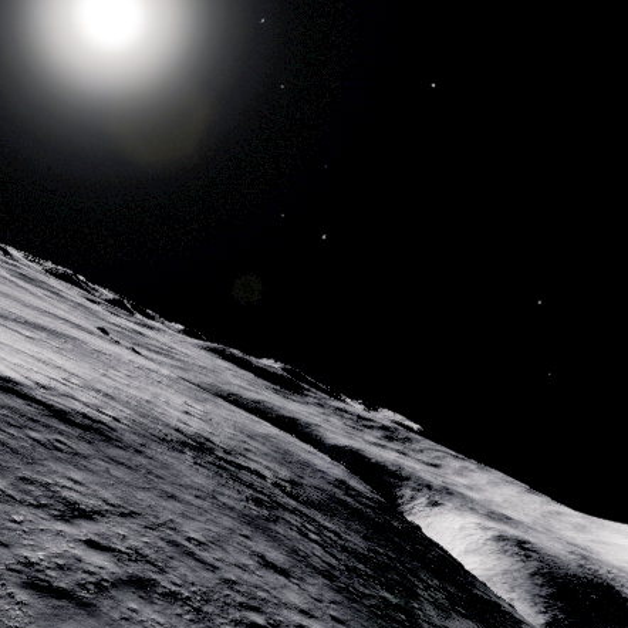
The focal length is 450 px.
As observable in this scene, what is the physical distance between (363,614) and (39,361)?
1740 cm

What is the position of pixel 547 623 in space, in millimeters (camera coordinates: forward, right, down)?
(62874, 33232, 44610)

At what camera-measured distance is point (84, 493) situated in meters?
10.1

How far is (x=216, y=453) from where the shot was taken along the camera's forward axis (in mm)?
20713

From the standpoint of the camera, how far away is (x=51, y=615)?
19.3 feet

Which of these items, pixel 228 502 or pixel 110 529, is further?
pixel 228 502

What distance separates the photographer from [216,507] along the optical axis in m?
14.1

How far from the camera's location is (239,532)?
13288mm

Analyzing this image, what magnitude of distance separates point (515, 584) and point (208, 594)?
82.3m

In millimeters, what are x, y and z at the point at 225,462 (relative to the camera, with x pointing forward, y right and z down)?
(20127, -4170, 6982)

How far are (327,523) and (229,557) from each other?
10300 mm

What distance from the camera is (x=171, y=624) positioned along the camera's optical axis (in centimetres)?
729

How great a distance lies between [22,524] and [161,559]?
2948 millimetres

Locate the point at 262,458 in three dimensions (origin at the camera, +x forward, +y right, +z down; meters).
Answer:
(25.22, -3.07, 8.45)

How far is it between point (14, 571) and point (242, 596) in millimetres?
5216

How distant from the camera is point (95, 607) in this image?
6570 millimetres

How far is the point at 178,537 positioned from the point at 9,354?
1329cm

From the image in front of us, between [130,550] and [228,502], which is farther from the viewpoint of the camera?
[228,502]

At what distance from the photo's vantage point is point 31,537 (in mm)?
7353

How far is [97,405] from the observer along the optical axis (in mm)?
17648

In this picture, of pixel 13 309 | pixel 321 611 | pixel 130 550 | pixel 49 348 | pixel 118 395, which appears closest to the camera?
pixel 130 550

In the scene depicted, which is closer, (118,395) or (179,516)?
(179,516)

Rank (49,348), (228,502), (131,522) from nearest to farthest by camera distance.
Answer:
(131,522), (228,502), (49,348)
